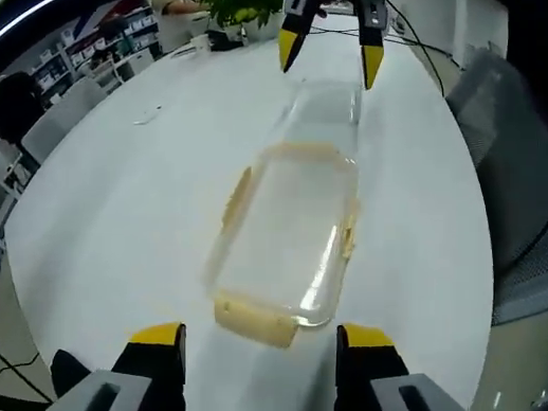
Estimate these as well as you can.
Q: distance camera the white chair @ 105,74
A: 192.7 centimetres
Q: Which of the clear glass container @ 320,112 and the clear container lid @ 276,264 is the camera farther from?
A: the clear glass container
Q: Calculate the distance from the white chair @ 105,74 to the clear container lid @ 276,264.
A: 337.7 centimetres
